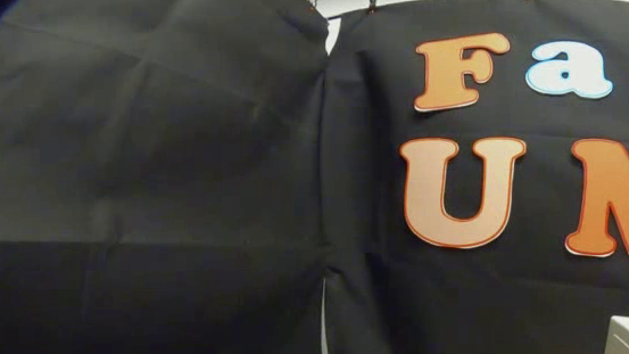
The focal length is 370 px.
how far apart the spot at 323,298 and the spot at 291,24
In centimetres, please.

93.2 cm

Give the depth of the spot at 540,186 relative to the camera. In centimetres, please.

71.1 cm

What's the camera depth reading for the spot at 378,104 in centimetres?

105.8 cm

How far would I have to move to get from the spot at 404,236 to the spot at 378,104 in a straight line in centimetres?

45.3 cm

Which is further into the scene, the spot at 404,236 or the spot at 157,167?

the spot at 404,236

Distance of the spot at 323,298 from the lens in centimetres?

96.1 cm

What's the camera depth reading for the spot at 291,24 in centimetres?

105.8 cm

What's the depth to the spot at 503,64 in centimetres?

86.3 cm

